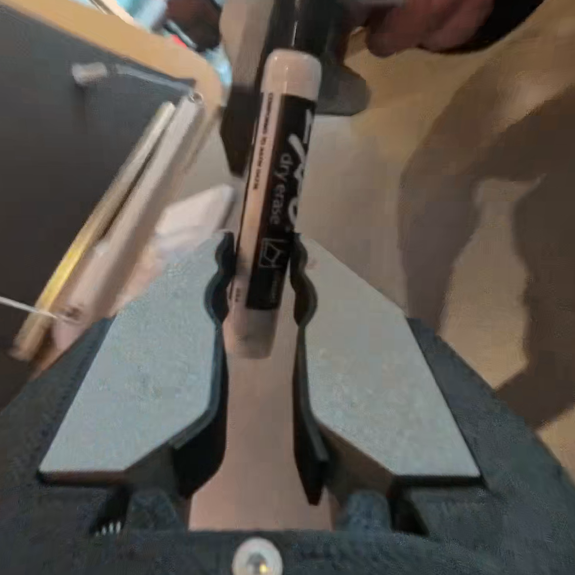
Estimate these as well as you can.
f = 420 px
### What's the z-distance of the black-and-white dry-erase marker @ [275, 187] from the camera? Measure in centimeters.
The black-and-white dry-erase marker @ [275, 187] sits about 12.4 cm away.

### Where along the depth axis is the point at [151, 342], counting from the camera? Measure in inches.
Roughly 3.4 in from the viewpoint.

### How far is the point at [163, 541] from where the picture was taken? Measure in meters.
Estimated at 0.052 m.

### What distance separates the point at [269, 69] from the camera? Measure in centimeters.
Around 11.6 cm.

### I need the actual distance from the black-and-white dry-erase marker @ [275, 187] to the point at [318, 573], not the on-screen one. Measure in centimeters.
~9.7 cm

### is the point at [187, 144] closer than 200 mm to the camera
No.

